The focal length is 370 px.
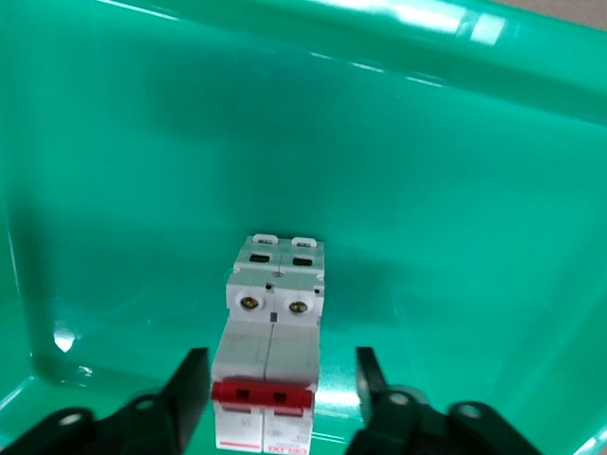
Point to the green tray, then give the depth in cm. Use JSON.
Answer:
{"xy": [397, 141], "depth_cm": 14.7}

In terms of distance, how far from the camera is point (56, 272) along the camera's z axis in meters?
0.186

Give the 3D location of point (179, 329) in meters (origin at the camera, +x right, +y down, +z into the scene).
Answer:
(-0.068, 0.055, 0.198)

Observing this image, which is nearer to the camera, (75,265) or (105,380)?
(75,265)

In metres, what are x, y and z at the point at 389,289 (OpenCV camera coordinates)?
(0.041, 0.030, 0.179)

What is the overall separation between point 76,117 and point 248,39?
0.079 meters

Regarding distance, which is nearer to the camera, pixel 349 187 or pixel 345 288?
pixel 349 187

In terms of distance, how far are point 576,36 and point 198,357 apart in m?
0.172

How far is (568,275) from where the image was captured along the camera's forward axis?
169 millimetres

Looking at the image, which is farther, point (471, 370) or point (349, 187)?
point (471, 370)

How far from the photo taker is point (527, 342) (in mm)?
188

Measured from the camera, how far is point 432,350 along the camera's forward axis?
0.194m

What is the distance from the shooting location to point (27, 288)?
0.630ft

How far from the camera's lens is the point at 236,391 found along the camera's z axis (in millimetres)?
117

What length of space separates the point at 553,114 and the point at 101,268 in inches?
8.34

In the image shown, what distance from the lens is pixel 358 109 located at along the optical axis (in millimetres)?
142

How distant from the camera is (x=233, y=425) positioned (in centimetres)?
12.5

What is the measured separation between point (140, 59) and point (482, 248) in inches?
6.43
